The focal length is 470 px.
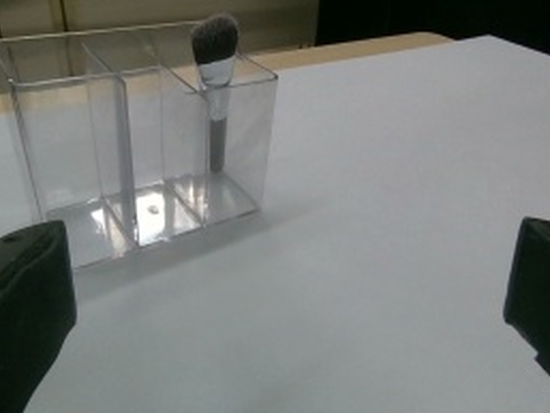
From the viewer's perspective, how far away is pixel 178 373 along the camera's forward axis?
0.194m

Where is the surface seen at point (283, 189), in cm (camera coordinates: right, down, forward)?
(0.5, -1.1, 31.5)

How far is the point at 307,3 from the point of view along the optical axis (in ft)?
6.166

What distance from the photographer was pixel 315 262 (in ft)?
0.851

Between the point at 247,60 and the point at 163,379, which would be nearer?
the point at 163,379

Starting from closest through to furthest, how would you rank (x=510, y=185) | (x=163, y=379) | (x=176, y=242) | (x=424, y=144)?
(x=163, y=379)
(x=176, y=242)
(x=510, y=185)
(x=424, y=144)

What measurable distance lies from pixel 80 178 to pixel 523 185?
31.0cm

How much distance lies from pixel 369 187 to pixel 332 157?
0.044 meters

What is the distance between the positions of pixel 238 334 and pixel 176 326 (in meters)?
0.029

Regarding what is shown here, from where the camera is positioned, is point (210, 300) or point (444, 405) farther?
point (210, 300)

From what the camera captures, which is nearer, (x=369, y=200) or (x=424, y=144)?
(x=369, y=200)

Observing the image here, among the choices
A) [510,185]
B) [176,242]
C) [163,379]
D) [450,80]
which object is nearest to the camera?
[163,379]

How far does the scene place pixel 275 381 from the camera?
19.6 centimetres

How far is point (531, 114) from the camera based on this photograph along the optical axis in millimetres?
465

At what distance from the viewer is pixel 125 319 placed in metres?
0.212

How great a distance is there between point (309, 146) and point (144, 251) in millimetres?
168

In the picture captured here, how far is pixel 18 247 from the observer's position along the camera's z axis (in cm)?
7.7

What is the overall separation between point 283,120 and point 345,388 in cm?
25.3

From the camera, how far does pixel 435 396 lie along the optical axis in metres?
0.200

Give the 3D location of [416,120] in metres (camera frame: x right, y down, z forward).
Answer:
(0.126, -0.077, 0.427)

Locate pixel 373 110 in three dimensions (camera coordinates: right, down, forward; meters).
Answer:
(0.090, -0.089, 0.439)

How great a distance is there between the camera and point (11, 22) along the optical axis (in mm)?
1230

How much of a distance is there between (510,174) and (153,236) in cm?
27.4
